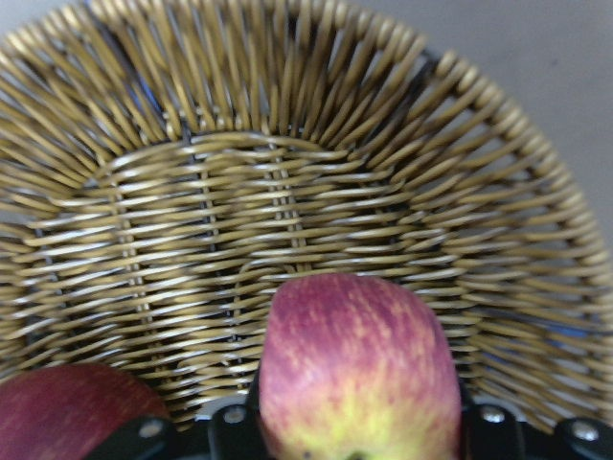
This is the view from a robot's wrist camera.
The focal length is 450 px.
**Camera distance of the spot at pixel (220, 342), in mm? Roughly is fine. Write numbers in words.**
One hundred eighty-five millimetres

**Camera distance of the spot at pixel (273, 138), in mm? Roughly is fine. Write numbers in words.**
One hundred sixty-three millimetres

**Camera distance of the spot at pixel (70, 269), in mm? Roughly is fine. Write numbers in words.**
One hundred seventy-six millimetres

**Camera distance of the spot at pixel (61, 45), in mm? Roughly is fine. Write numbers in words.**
One hundred thirty millimetres

